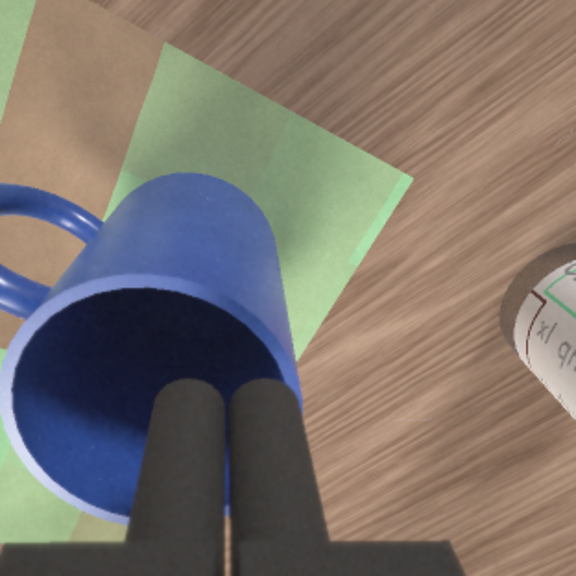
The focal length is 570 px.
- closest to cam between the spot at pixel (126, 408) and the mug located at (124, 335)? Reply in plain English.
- That's the spot at pixel (126, 408).
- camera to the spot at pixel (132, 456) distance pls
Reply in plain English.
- About 161mm.
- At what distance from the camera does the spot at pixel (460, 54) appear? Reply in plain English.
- 211mm from the camera.
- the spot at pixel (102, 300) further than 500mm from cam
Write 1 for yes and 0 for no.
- 0
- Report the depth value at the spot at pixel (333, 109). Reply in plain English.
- That's 214mm.
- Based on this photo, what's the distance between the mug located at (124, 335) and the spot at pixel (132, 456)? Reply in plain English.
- 65mm or so.
